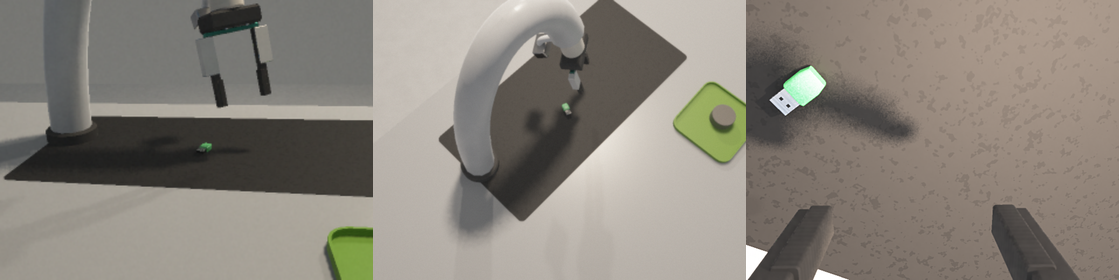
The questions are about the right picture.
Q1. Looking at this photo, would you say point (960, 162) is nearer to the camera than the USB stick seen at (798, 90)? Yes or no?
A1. no

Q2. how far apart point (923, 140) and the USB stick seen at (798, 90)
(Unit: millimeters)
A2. approx. 81 mm

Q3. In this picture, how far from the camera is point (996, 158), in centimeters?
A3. approx. 22.8 cm

